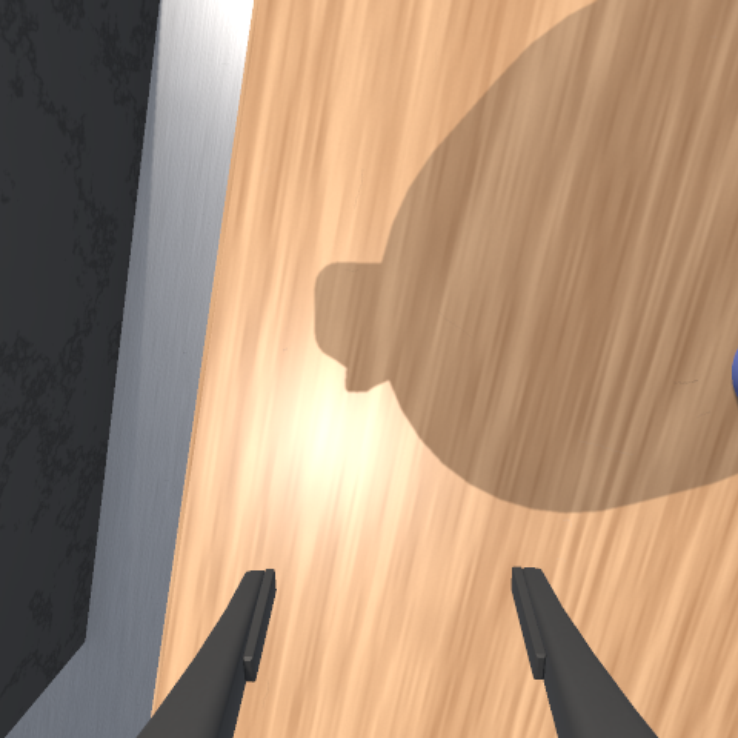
> Along the gripper's pointing direction, would the surface at <677, 649> lie beyond a 0.1 m advance? Answer yes or no.
no
> In this camera frame, is the surface at <677, 649> above or below where the gripper is pointing, i.e. should it move up or down? Answer in a sentence.
Shift down, then it points at the surface at <677, 649>.
> Does the end effector need a leftward or rightward shift to align with the surface at <677, 649>? Tell me briefly.
Should be right.
